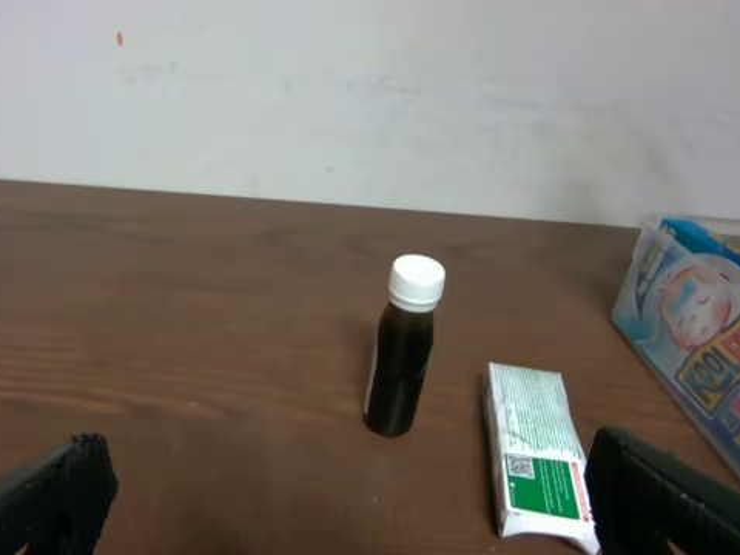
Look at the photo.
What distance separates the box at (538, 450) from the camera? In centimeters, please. About 28.1 centimeters from the camera.
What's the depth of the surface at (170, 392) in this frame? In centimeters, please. Around 32.2 centimeters.
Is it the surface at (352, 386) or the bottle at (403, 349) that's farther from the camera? I think the surface at (352, 386).
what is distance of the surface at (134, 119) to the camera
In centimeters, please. It's about 54.1 centimeters away.
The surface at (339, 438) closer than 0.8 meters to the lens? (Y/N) Y
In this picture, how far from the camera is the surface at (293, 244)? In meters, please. Approximately 0.517 meters.
